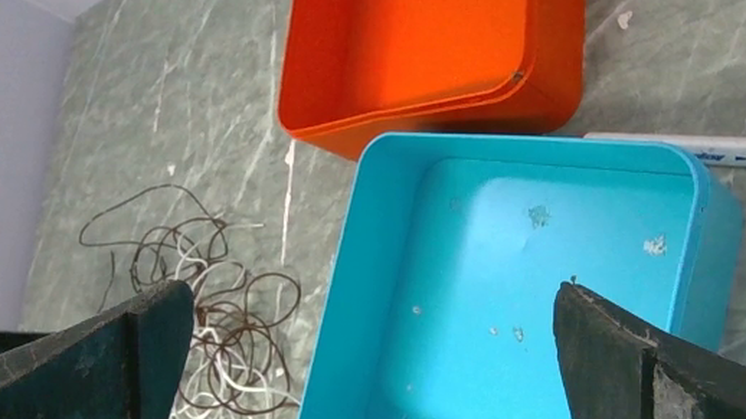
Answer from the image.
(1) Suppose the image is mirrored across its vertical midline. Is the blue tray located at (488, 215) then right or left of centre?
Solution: Left
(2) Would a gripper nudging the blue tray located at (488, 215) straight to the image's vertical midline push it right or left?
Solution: Left
